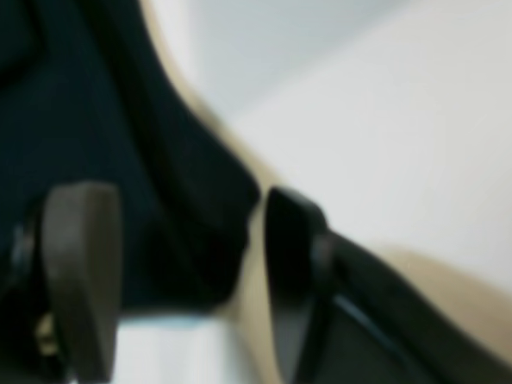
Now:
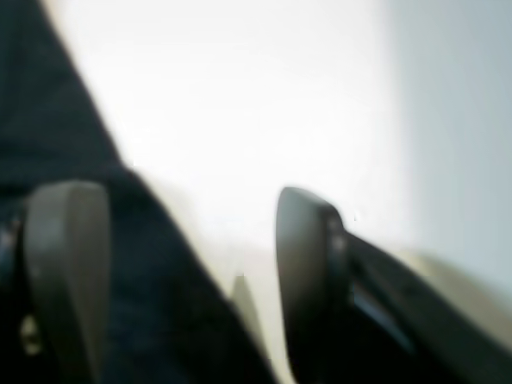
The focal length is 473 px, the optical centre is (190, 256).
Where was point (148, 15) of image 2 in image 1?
out of view
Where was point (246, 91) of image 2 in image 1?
out of view
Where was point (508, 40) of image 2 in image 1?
out of view
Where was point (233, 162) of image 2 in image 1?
out of view
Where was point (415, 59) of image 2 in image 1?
out of view
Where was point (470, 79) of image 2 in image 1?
out of view
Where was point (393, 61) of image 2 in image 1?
out of view
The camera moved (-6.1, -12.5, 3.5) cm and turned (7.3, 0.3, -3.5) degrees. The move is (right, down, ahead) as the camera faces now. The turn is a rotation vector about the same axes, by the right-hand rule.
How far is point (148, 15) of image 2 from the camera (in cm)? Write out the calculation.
In image 1: out of view, so can't triangulate
Depth ≈ 17.3 cm
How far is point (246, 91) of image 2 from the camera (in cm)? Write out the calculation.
In image 1: out of view, so can't triangulate
Depth ≈ 16.3 cm
